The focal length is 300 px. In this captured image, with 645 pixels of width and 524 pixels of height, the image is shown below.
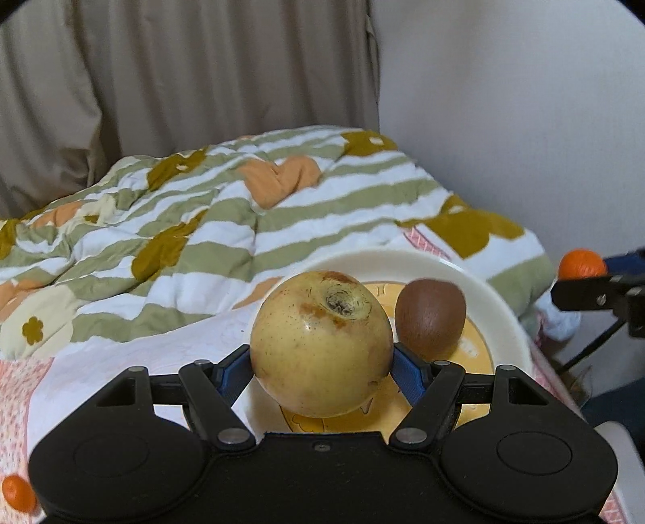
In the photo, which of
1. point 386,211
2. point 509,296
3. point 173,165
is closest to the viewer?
point 509,296

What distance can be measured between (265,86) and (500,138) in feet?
2.971

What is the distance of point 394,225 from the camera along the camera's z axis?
56.0 centimetres

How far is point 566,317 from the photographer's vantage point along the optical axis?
0.527 metres

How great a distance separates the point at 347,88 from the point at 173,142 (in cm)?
78.5

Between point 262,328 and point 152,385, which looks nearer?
point 152,385

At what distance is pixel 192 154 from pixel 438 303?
106.7 cm

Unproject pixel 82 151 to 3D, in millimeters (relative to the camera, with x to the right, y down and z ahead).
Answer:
(-911, -492, 785)

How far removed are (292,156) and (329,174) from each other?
0.133m

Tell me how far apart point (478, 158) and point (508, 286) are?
1.674 ft

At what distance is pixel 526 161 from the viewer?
22.49 inches

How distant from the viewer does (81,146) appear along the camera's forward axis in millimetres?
750

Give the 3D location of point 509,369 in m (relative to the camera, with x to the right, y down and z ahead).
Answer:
(0.067, 0.032, 0.090)

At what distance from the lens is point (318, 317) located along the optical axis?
0.381 ft

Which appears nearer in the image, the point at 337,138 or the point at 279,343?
the point at 279,343

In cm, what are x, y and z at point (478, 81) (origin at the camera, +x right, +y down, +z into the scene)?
(41.5, -53.4, 59.3)

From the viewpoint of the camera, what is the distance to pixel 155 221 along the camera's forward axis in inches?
26.56

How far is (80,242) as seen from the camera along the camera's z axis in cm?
61.1

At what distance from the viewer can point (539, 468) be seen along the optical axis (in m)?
0.041

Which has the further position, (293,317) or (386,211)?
(386,211)

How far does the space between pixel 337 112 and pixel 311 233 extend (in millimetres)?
892

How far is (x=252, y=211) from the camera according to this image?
2.139 feet

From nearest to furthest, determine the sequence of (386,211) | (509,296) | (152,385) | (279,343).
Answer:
(152,385) < (279,343) < (509,296) < (386,211)
